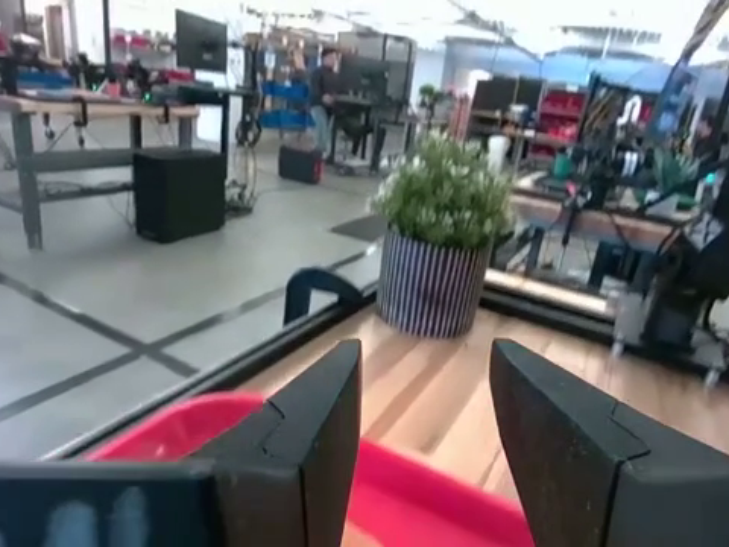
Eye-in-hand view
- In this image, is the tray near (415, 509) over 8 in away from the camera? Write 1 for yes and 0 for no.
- 1
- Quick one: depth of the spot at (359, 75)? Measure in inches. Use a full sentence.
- The distance from the camera to the spot at (359, 75) is 195.8 in.
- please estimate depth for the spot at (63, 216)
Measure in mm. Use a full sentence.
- From the lens, the spot at (63, 216) is about 3531 mm away.
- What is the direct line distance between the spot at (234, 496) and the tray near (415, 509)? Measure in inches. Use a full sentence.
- The vector from the spot at (234, 496) to the tray near (415, 509) has a length of 13.6 in.
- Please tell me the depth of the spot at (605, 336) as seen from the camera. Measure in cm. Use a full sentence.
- From the lens, the spot at (605, 336) is about 62.4 cm away.
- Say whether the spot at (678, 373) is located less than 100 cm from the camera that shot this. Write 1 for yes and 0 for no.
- 1
